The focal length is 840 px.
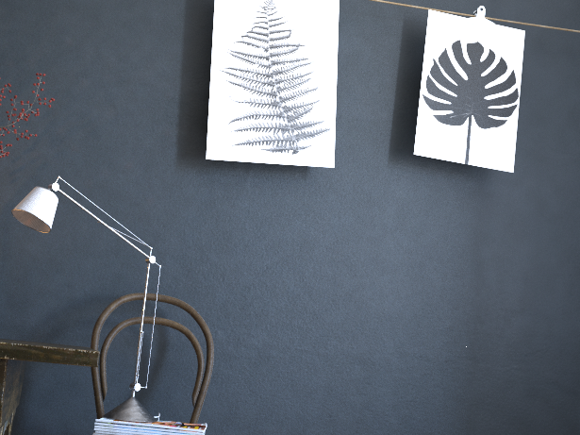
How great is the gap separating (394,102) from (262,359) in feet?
3.59

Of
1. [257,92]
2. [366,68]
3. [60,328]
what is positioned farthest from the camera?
[366,68]

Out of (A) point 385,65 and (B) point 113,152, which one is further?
(A) point 385,65

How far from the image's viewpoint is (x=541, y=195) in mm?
3309

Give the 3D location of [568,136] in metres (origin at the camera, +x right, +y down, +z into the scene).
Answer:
(1.11, -0.32, 3.38)

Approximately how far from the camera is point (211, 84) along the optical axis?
2.93 m

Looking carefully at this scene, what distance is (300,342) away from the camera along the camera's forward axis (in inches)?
117

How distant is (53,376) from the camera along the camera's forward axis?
2744 mm

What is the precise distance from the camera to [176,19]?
119 inches

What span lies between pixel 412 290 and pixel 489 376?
0.43 meters

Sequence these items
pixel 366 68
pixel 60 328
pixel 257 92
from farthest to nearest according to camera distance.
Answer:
pixel 366 68
pixel 257 92
pixel 60 328

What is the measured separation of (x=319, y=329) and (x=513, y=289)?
0.79 meters

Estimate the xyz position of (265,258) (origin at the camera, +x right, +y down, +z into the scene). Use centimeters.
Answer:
(-9, 14, 299)

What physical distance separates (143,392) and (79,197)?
70cm

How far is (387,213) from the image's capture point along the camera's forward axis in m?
3.13

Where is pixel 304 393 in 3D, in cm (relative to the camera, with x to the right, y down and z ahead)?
(5, 62, 295)

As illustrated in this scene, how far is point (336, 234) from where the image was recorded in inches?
121

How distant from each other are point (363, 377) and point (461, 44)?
4.26ft

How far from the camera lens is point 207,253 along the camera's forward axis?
2936 mm

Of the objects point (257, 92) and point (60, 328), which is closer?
point (60, 328)

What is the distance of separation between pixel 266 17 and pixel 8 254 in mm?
1229

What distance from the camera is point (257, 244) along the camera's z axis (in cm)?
299
